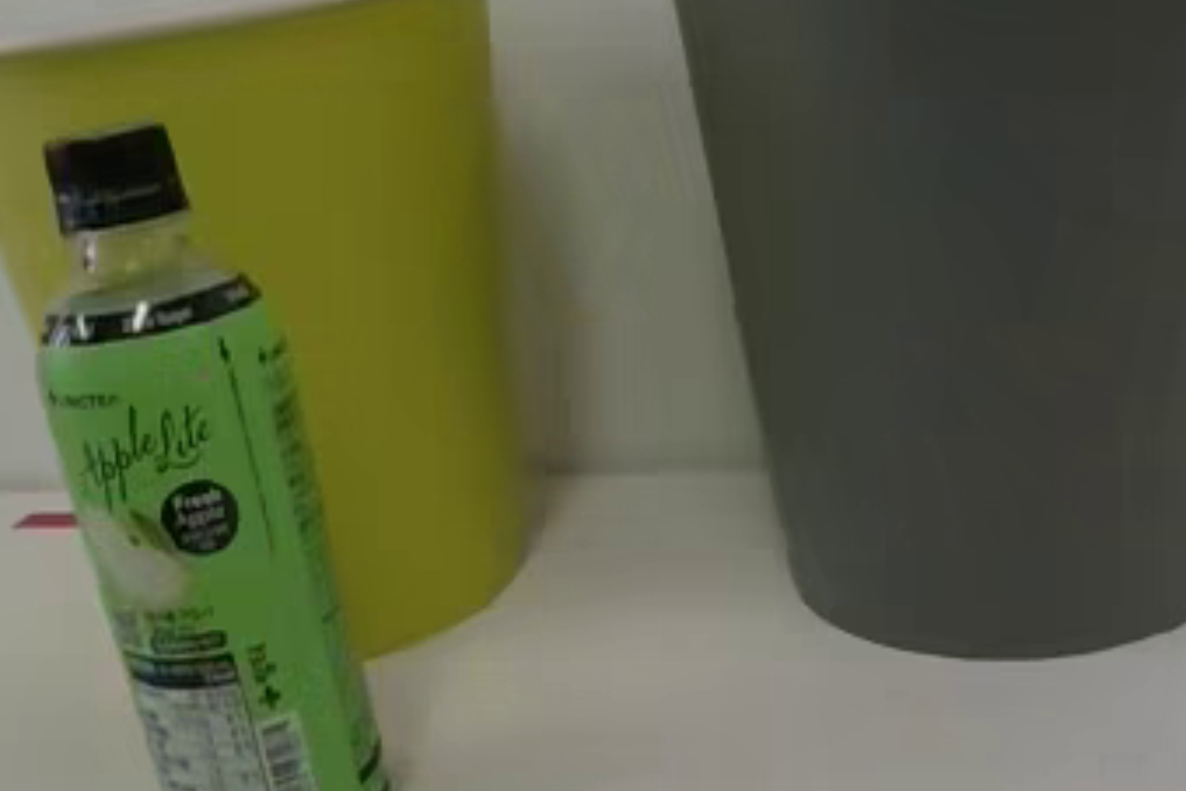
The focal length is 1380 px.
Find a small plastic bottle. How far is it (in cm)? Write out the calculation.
Pixel: (211, 593)
Edge pixels: (85, 538), (317, 483)
Apparent size = √((317 − 85)² + (538 − 483)²) = 238 px
Actual size ≈ 5.9 cm
Distance from the camera = focal length × actual size / apparent size = 1380 × 5.9 / 238 = 34.2 cm
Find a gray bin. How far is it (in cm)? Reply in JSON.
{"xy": [1016, 267], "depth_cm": 38.9}
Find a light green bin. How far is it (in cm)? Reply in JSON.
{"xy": [337, 302], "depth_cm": 45.2}
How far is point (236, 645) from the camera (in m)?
0.351
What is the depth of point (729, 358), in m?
0.612
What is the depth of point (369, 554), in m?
0.496
